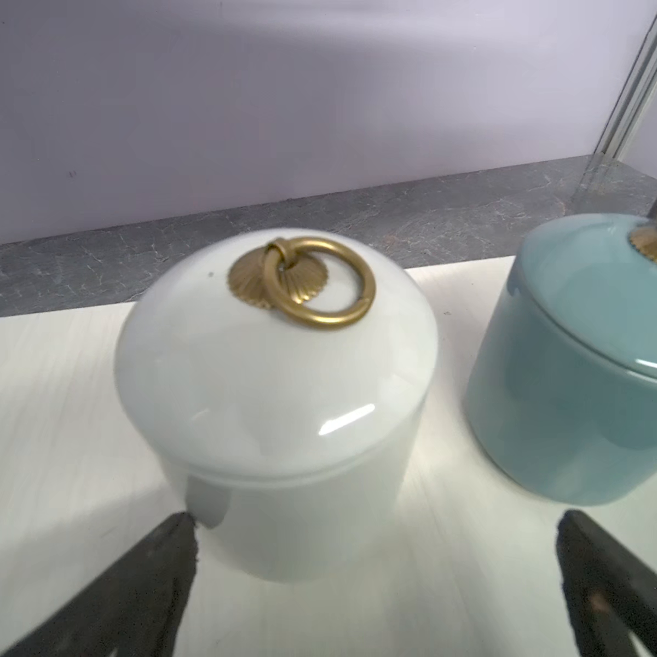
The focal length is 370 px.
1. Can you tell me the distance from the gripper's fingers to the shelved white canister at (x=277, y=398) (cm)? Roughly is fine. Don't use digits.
Five centimetres
